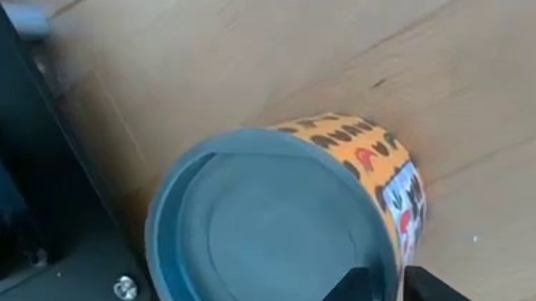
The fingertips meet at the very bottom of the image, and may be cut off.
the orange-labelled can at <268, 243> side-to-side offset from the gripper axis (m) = left by 0.03
